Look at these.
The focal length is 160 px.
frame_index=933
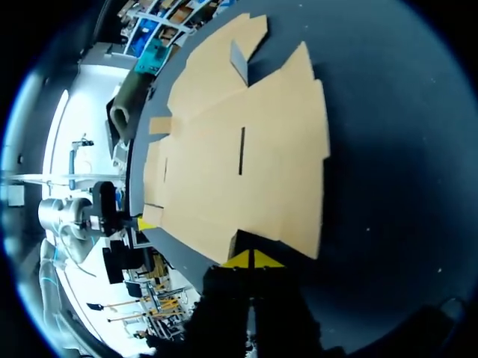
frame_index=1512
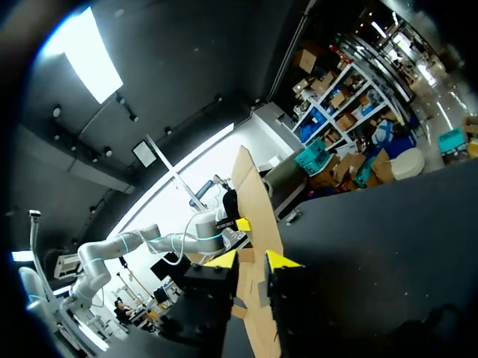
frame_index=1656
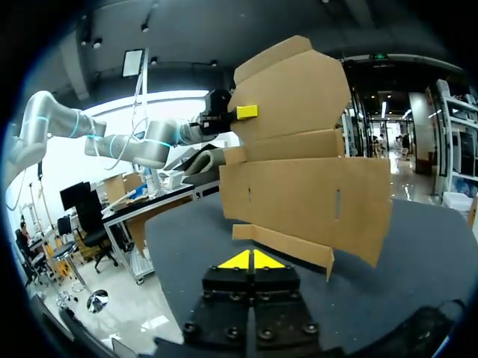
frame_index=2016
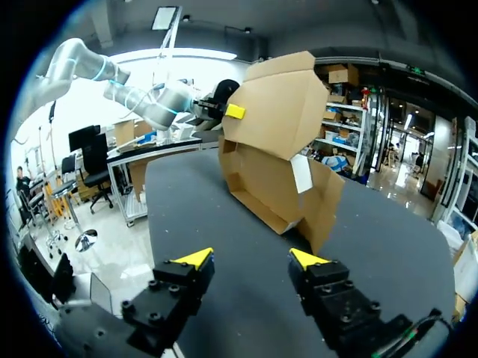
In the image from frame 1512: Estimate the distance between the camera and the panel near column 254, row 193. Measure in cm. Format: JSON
{"result_cm": 23.4}
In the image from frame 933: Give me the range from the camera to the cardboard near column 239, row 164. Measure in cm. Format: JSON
{"result_cm": 13.8}
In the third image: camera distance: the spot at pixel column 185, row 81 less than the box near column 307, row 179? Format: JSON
{"result": false}
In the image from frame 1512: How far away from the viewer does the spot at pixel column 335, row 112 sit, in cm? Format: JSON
{"result_cm": 213.1}
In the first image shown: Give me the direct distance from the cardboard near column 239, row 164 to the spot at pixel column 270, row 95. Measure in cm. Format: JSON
{"result_cm": 6.7}
